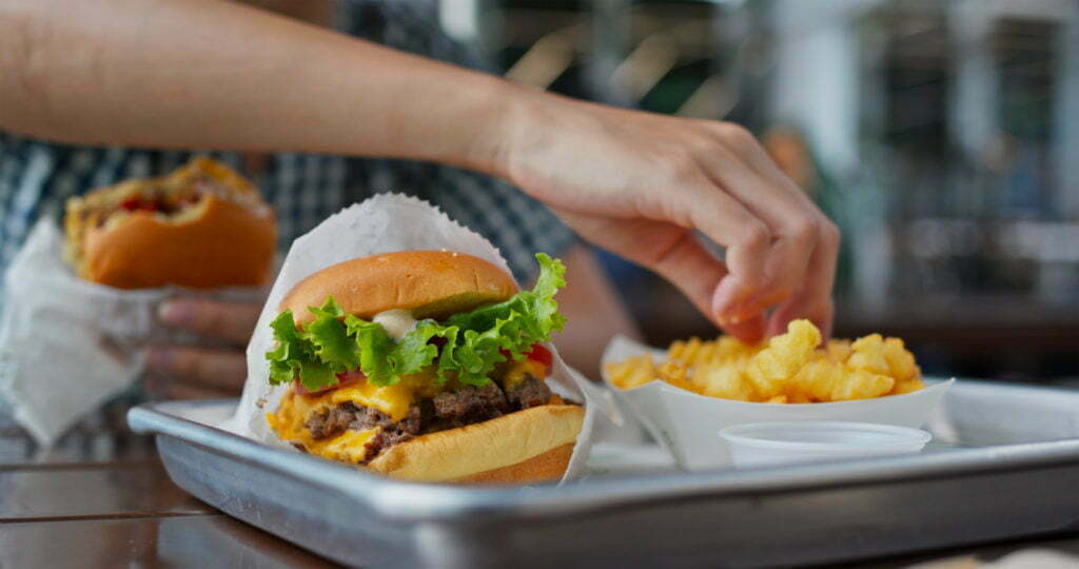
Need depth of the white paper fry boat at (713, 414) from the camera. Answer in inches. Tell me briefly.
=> Looking through the camera, the white paper fry boat at (713, 414) is about 28.3 in away.
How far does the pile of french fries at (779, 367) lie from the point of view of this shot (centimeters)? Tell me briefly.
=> The range from the camera to the pile of french fries at (779, 367) is 69.9 cm.
